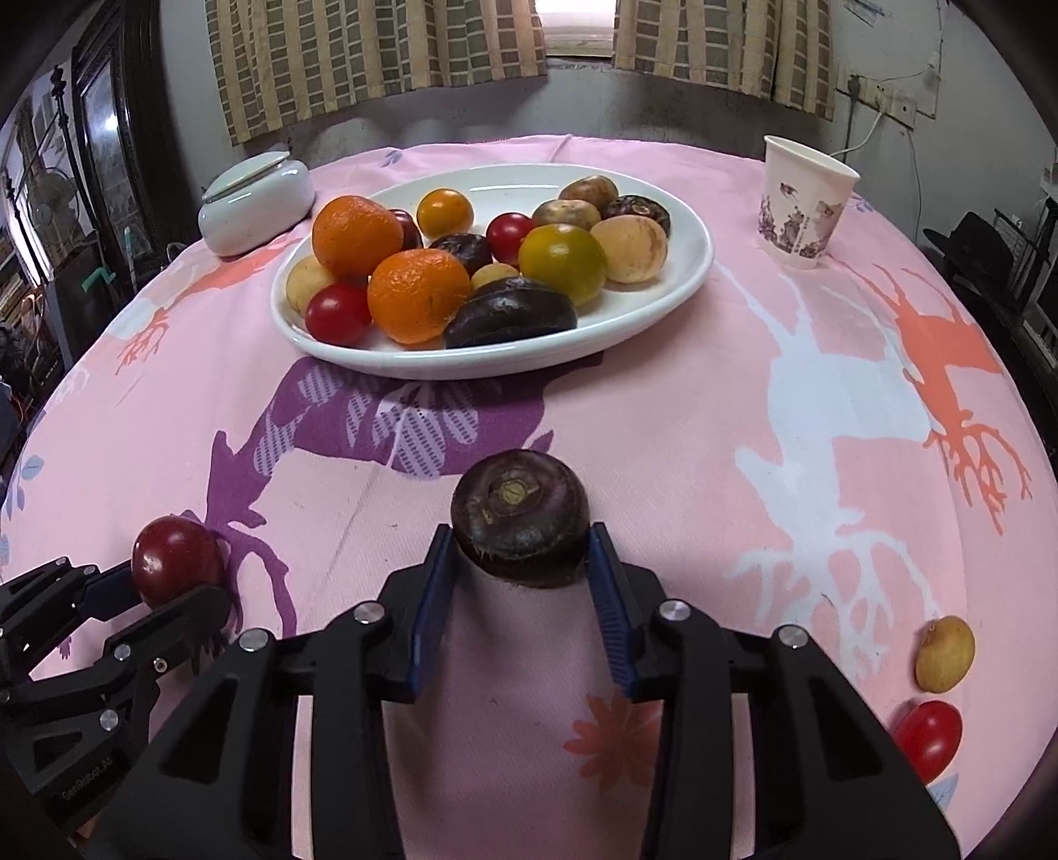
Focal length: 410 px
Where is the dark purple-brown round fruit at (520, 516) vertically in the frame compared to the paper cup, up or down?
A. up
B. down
B.

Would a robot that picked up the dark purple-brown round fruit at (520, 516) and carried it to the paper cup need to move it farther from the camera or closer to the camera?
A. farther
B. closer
A.

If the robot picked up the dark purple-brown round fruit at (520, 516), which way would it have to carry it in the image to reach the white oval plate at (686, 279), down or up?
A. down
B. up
B.

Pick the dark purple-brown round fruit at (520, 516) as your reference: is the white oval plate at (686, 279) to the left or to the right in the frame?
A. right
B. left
A.

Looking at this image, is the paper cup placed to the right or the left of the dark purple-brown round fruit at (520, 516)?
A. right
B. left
A.

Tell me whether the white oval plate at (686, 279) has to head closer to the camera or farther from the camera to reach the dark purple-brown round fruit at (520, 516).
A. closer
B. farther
A.

